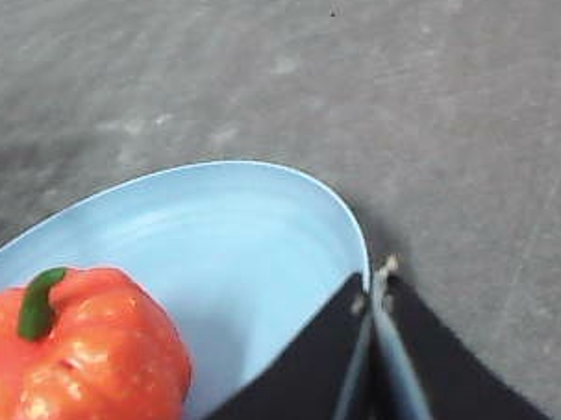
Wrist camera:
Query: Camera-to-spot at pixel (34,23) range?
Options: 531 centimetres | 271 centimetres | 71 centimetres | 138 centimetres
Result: 71 centimetres
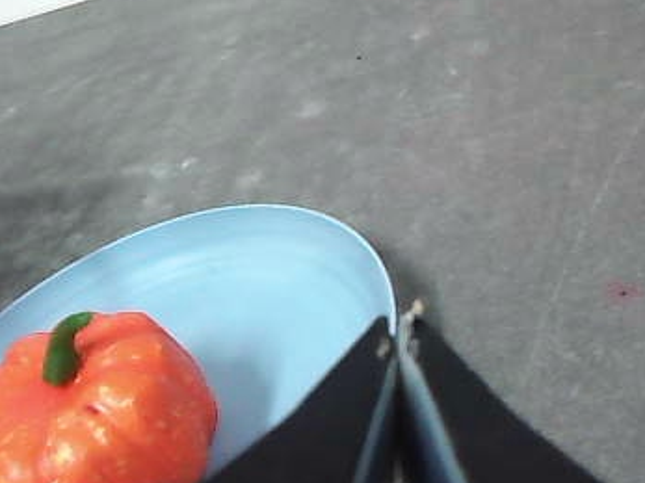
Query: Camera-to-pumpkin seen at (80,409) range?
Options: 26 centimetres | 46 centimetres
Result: 26 centimetres
